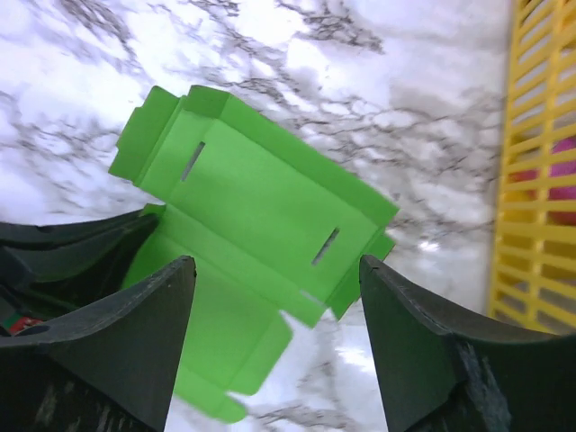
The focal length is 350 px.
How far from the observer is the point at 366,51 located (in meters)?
0.287

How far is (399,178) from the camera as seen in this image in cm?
28.8

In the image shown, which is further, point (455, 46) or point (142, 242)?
point (455, 46)

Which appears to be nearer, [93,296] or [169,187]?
[93,296]

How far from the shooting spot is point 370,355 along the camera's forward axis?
0.290m

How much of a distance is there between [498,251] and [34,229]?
31.5 centimetres

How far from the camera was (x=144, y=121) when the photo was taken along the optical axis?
0.266 meters

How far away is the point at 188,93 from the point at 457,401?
25.8cm

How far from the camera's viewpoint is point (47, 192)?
0.280 metres

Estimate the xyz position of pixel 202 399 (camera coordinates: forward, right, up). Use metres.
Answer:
(0.286, -0.071, -0.148)

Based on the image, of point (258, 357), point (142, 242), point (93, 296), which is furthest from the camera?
point (258, 357)

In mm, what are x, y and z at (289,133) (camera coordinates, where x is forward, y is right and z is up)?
(277, -1, 66)

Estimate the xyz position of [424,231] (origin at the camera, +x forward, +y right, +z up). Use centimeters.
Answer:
(29.0, 11.0, -1.1)

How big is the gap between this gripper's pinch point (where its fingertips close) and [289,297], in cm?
14.5

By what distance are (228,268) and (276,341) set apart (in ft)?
0.234

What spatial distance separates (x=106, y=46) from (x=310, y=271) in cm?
24.4

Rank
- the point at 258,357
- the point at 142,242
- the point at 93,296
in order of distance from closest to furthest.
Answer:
the point at 93,296 < the point at 142,242 < the point at 258,357

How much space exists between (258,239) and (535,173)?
0.669 ft

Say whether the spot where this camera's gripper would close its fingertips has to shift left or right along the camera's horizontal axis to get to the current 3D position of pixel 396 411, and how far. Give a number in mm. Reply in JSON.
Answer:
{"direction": "right", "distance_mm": 37}

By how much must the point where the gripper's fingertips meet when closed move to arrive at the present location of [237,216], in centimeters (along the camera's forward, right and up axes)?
(13.2, -3.6, 2.1)

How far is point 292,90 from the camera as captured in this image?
0.285 m

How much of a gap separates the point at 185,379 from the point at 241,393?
1.85 inches

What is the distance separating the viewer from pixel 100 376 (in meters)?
0.076

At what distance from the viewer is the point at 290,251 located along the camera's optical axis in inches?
11.18

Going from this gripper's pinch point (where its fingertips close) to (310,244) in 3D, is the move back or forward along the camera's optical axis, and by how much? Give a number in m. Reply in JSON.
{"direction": "forward", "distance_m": 0.135}

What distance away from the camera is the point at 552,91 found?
22.1 cm
